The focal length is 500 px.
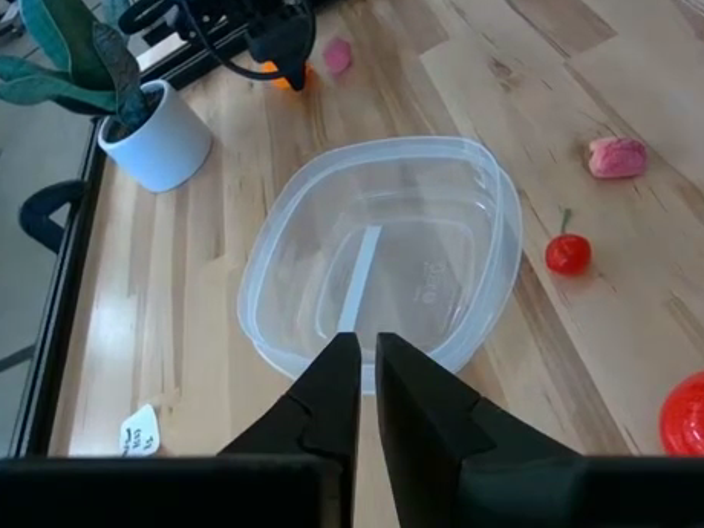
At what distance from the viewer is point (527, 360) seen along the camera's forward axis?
0.876ft

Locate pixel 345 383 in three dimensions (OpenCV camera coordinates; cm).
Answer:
(-0.1, 1.9, 7.9)

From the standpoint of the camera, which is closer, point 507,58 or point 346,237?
point 346,237

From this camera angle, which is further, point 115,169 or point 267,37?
point 115,169

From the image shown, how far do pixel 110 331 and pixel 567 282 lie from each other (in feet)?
1.22

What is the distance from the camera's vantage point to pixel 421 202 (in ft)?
1.18

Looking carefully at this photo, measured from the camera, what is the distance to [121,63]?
42.7 cm

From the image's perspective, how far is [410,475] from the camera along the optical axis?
78mm

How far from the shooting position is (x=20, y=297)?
229.4cm

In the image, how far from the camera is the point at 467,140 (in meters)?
0.36

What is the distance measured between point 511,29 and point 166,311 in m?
0.38

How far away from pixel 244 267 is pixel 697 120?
1.062ft

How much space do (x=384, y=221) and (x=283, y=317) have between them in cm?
10.1

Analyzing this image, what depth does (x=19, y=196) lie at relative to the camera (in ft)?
9.76

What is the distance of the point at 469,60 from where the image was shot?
423 mm

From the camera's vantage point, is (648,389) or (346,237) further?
(346,237)

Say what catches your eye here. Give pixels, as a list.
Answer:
- container (368, 342)

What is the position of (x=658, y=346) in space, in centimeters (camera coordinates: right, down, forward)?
(14.8, 4.0, 24.4)
